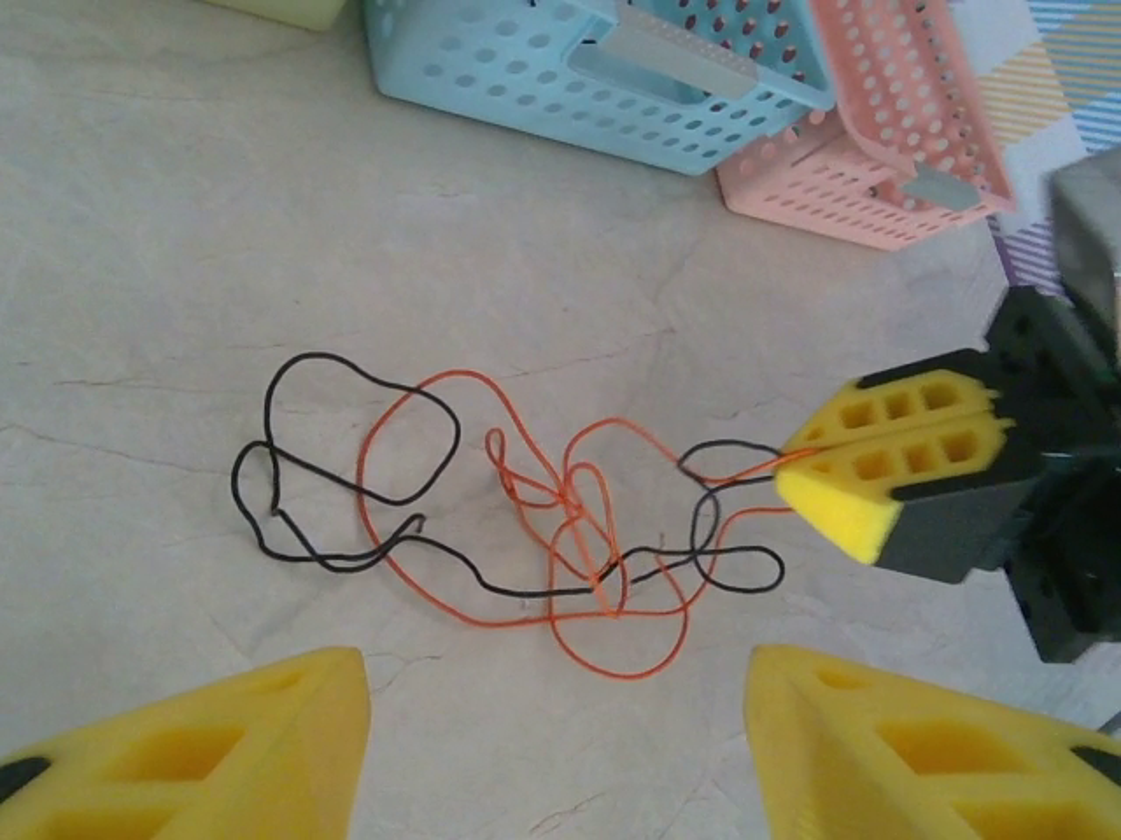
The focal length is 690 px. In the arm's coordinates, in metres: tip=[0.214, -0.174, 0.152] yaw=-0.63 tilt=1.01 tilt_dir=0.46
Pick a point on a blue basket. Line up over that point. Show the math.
Blue basket: at (659, 83)
Going straight down, the gripper lands at: (273, 696)
Error right in the image ≈ 0.107 m
Error up in the image ≈ 0.244 m
Image right, in the arm's axes = (cos(yaw), sin(yaw)) = (cos(-0.63), sin(-0.63)) = (0.808, -0.589)
Image up, in the arm's axes = (-sin(yaw), cos(yaw)) = (0.589, 0.808)
Move = error right · image right + error up · image up = 0.107 · (0.808, -0.589) + 0.244 · (0.589, 0.808) = (0.230, 0.134) m
New position = tip + move = (0.214, -0.174) + (0.230, 0.134) = (0.444, -0.040) m
Length of the move = √(0.230² + 0.134²) = 0.266 m
Lined up before moving (within 0.02 m)? 0.266 ≥ 0.02, so no
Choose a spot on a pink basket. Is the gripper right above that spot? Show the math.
Pink basket: at (888, 170)
Going straight down, the gripper lands at: (273, 696)
Error right in the image ≈ 0.253 m
Error up in the image ≈ 0.257 m
Image right, in the arm's axes = (cos(yaw), sin(yaw)) = (cos(-0.63), sin(-0.63)) = (0.808, -0.589)
Image up, in the arm's axes = (-sin(yaw), cos(yaw)) = (0.589, 0.808)
Move = error right · image right + error up · image up = 0.253 · (0.808, -0.589) + 0.257 · (0.589, 0.808) = (0.356, 0.059) m
New position = tip + move = (0.214, -0.174) + (0.356, 0.059) = (0.570, -0.115) m
Length of the move = √(0.356² + 0.059²) = 0.361 m
Lined up (within 0.02 m)? 0.361 ≥ 0.02, so no
